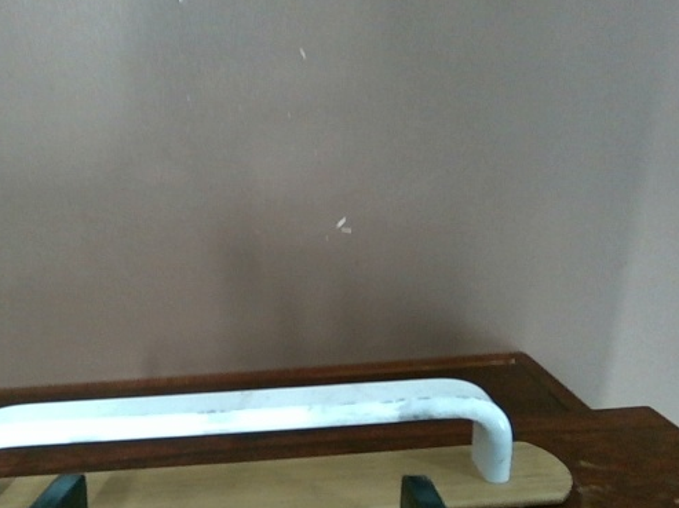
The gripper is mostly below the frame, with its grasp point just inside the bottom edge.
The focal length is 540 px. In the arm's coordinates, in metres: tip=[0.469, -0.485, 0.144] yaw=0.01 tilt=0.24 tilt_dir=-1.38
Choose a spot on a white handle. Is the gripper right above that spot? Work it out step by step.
White handle: at (373, 402)
Where the gripper would land: (244, 506)
Gap right in the picture ≈ 0.039 m
Gap up in the picture ≈ 0.032 m
Picture right, in the arm's axes = (cos(yaw), sin(yaw)) = (cos(0.01), sin(0.01)) = (1.000, 0.010)
Picture up, in the arm's axes = (-sin(yaw), cos(yaw)) = (-0.010, 1.000)
Move = gap right × picture right + gap up × picture up = 0.039 × (1.000, 0.010) + 0.032 × (-0.010, 1.000) = (0.039, 0.032) m
New position = tip + move = (0.469, -0.485) + (0.039, 0.032) = (0.508, -0.453) m
Distance to move = √(0.039² + 0.032²) = 0.050 m
Lined up (within 0.02 m)? 0.050 ≥ 0.02, so no
